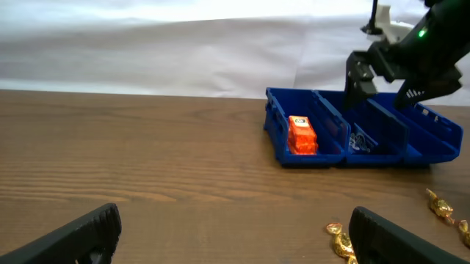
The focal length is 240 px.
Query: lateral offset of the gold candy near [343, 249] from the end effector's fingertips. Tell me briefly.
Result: Looks like 4.8 inches to the right.
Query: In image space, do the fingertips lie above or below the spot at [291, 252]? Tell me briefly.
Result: In the shot, the fingertips are above the spot at [291, 252].
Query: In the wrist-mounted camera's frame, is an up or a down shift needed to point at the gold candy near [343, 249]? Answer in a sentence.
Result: It's down.
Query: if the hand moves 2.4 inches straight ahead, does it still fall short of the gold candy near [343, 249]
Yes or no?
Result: Yes
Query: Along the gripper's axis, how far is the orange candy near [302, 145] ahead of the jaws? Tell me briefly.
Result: About 11.4 inches.
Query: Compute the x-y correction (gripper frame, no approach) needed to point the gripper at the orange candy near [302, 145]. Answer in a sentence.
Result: Shift 4.2 inches to the right and 5.0 inches down.
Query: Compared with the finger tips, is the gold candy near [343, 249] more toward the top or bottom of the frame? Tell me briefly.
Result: The gold candy near [343, 249] is nearer the bottom of the frame than the finger tips.
